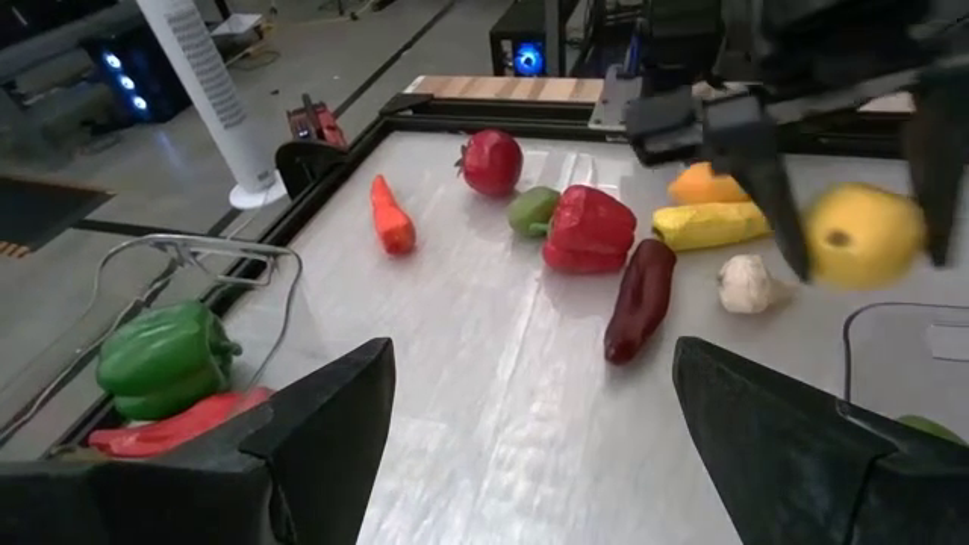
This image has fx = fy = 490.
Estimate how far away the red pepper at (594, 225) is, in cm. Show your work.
True size ~ 7.5 cm
Edges: (578, 273), (605, 193)
Size in pixels = sqrt((605 - 578)**2 + (273 - 193)**2) = 84 px
Distance from the camera = focal length * true size / size in pixels = 490 * 7.5 / 84 = 43.8 cm
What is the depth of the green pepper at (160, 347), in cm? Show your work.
True size ~ 7.3 cm
Edges: (144, 315), (189, 405)
Size in pixels = sqrt((189 - 144)**2 + (405 - 315)**2) = 101 px
Distance from the camera = focal length * true size / size in pixels = 490 * 7.3 / 101 = 35.4 cm
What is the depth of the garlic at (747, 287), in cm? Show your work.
True size ~ 4.4 cm
Edges: (723, 265), (767, 306)
Size in pixels = sqrt((767 - 723)**2 + (306 - 265)**2) = 60 px
Distance from the camera = focal length * true size / size in pixels = 490 * 4.4 / 60 = 35.9 cm
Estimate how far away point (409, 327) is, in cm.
42.0
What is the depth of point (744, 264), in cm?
37.3
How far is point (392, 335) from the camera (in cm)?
41.5
